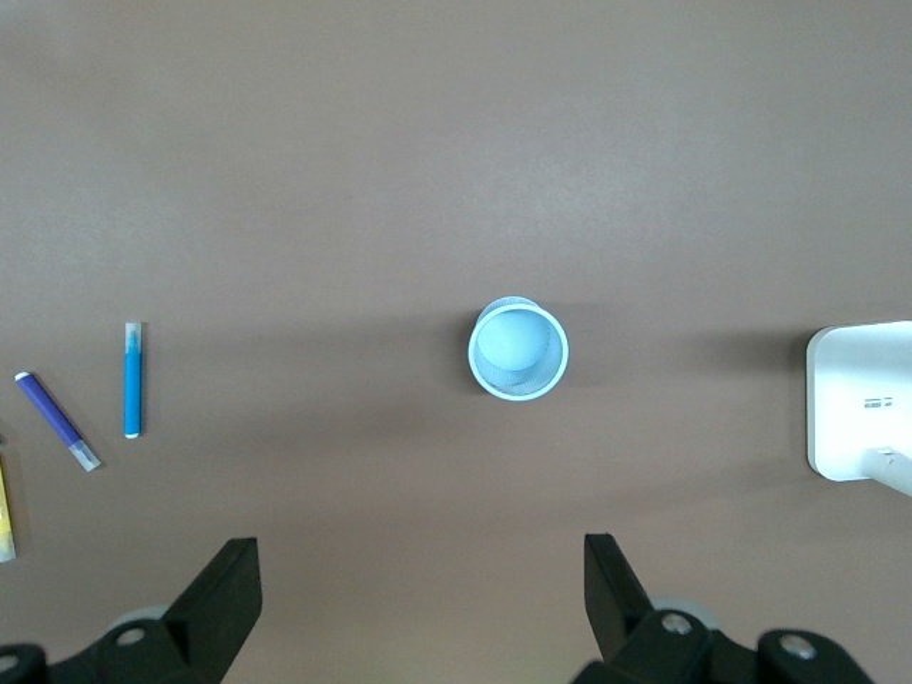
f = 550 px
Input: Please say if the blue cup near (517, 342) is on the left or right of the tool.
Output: right
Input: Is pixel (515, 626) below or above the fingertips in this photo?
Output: below
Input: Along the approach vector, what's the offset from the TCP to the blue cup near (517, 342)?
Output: 16.5 in
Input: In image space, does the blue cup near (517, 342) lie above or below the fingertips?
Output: above
